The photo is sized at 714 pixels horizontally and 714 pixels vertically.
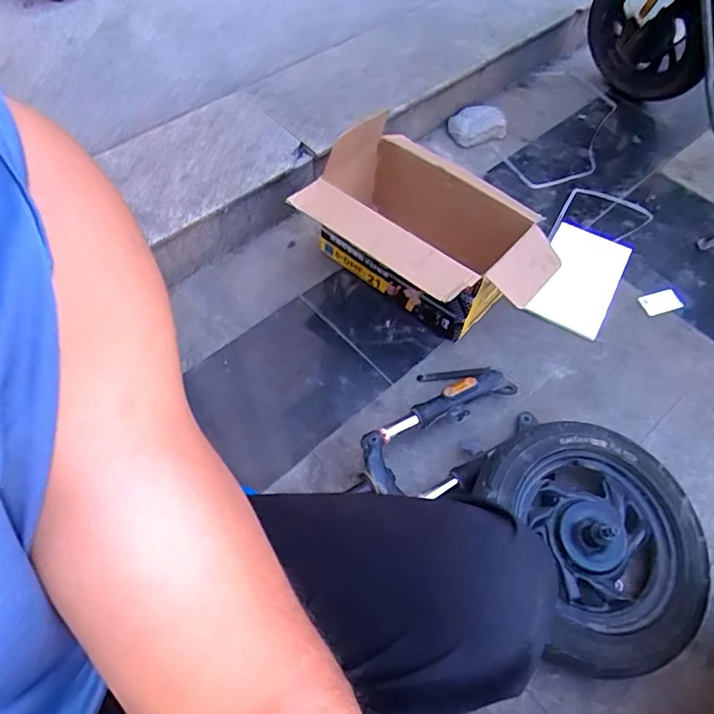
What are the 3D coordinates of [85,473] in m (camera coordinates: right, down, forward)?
(-0.097, 0.042, 0.183)

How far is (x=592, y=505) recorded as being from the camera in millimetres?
839

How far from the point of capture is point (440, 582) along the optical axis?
36.6cm

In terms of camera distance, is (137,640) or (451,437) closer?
(137,640)

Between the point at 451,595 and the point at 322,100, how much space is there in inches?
46.36

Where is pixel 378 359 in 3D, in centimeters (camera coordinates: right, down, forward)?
(4.5, 0.5, 106.0)

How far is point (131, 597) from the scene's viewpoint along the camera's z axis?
0.190 m

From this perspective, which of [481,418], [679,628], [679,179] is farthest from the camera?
[679,179]

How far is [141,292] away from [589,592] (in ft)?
2.735

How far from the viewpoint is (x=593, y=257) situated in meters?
1.275

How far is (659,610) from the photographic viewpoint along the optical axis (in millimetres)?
766

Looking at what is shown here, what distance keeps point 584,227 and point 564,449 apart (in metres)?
0.711

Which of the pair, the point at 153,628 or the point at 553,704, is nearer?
the point at 153,628

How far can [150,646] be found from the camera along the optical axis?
7.62 inches

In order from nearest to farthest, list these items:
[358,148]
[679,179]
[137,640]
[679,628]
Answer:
[137,640] < [679,628] < [358,148] < [679,179]

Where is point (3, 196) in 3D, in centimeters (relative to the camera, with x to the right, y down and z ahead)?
(-11.3, -5.1, 16.3)

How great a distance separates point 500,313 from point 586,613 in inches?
23.74

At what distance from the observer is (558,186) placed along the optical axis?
4.454 ft

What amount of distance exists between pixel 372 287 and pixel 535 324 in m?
0.368

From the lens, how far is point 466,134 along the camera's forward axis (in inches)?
56.14

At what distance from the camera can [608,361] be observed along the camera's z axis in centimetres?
108.1

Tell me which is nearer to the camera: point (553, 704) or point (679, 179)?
point (553, 704)

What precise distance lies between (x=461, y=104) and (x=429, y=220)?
46.1 cm
